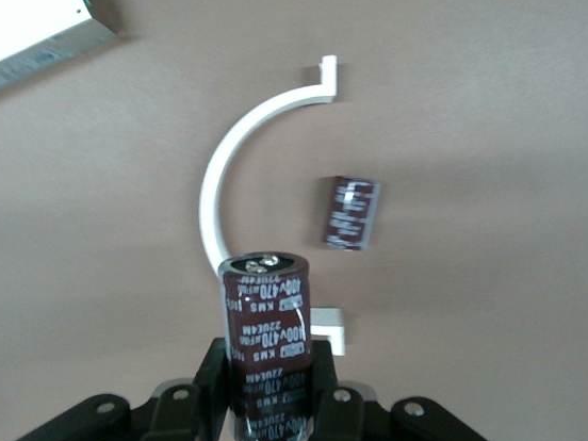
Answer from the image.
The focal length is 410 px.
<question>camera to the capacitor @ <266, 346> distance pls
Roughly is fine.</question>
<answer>13 cm</answer>
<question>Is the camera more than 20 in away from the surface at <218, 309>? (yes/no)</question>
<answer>no</answer>
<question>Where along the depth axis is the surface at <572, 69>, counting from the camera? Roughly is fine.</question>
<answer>28 cm</answer>
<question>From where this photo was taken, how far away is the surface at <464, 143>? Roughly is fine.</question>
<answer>29 cm</answer>
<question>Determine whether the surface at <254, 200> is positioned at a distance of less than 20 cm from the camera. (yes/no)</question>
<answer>no</answer>
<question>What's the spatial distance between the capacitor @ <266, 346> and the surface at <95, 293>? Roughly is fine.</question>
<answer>22 cm</answer>
